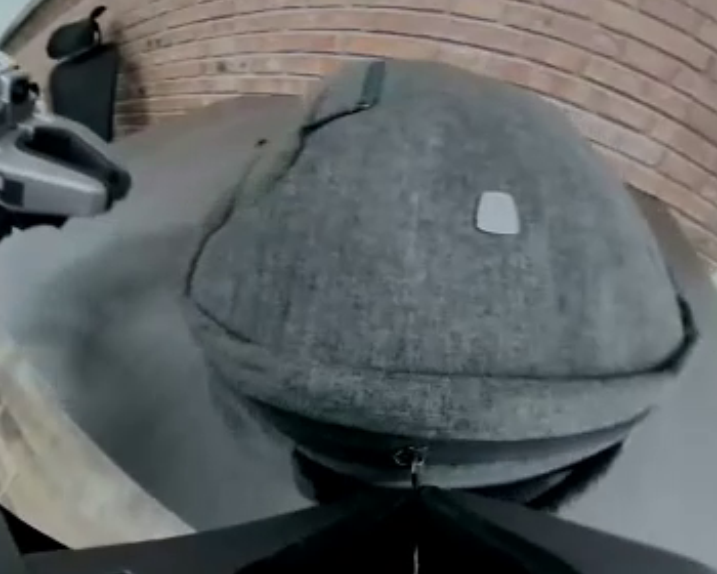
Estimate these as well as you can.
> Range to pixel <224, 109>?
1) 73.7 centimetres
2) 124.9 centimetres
1
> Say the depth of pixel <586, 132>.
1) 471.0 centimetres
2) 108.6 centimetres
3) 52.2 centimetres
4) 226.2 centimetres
3
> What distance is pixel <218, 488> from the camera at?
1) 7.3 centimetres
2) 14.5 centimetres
2
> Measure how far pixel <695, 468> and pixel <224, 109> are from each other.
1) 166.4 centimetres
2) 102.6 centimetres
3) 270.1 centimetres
2
